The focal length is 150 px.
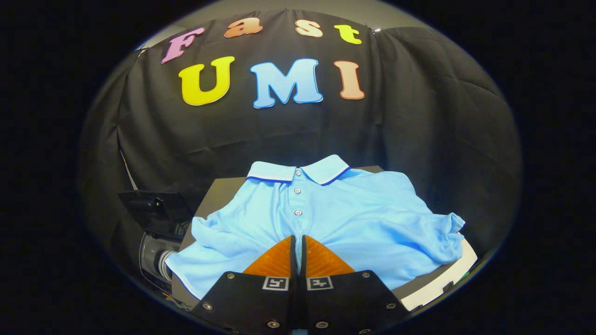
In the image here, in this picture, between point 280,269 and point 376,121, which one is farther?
point 376,121

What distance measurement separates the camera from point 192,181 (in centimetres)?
70.8

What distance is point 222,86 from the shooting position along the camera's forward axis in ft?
1.867

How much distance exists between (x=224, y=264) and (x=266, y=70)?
85.0 centimetres

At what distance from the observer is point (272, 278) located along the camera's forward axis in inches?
2.53

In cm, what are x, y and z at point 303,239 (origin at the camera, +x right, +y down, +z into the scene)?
(0.1, 7.2, 13.3)

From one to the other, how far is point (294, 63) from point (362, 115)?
510mm

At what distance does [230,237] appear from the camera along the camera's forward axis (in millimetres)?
151

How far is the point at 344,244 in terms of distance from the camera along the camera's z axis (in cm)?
14.2

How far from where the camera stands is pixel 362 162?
0.944 m

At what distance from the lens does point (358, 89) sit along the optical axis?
2.318ft

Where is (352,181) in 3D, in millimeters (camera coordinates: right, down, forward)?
(90, 16, 259)

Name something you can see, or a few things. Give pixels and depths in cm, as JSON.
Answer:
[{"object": "light blue polo shirt", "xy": [354, 218], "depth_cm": 17.6}, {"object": "table", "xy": [219, 190], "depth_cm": 27.1}]

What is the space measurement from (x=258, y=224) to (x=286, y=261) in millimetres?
96

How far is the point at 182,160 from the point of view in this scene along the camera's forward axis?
2.108 feet

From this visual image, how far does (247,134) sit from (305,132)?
299mm

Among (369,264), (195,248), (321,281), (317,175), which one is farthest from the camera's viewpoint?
(317,175)

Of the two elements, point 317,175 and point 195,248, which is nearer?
point 195,248
